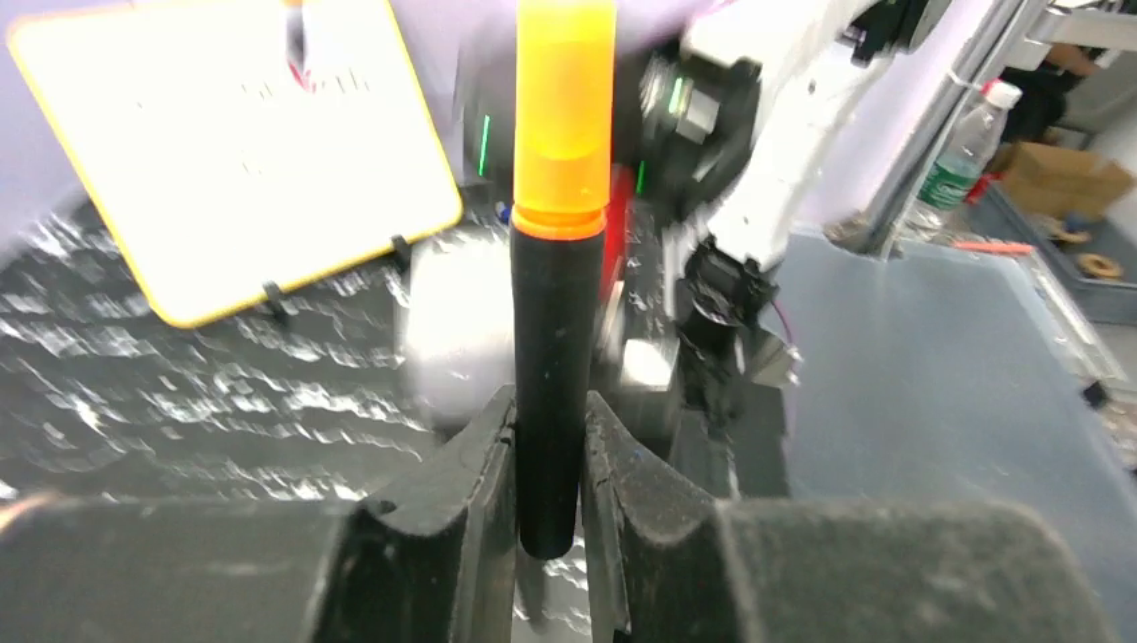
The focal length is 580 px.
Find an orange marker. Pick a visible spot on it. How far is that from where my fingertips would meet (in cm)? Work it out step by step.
Where the fingertips would meet: at (548, 396), depth ≈ 14.9 cm
Orange marker: at (566, 30), depth ≈ 7.7 cm
Ahead = object depth - fingertip depth = 7.7 - 14.9 = -7.2 cm
Right of the fingertips ≈ 0.4 cm
Down from the fingertips ≈ -5.7 cm
Distance = sqrt(ahead^2 + right^2 + down^2) = sqrt((-7.2)^2 + 0.4^2 + (-5.7)^2) = 9.2 cm
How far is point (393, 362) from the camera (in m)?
0.595
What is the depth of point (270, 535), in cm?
3.3
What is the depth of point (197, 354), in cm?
57.2
